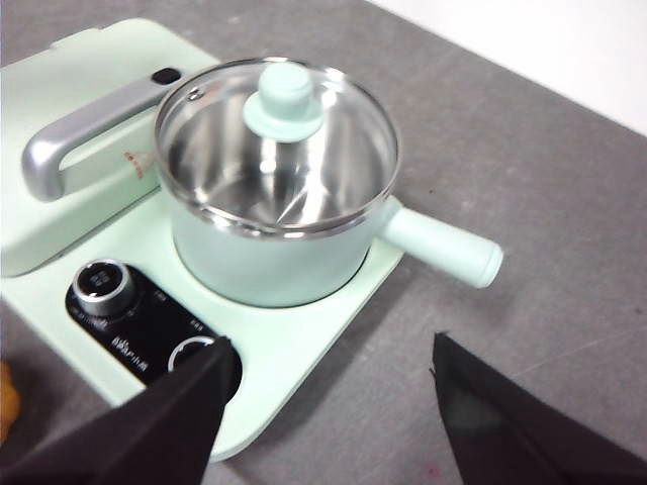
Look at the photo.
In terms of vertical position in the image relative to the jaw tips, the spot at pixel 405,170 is further up.
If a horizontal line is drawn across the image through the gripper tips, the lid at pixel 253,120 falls above it.
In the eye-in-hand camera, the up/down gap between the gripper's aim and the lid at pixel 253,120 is 4.1 centimetres up.
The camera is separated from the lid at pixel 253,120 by 27.1 centimetres.
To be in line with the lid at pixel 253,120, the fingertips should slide 4.7 centimetres left.
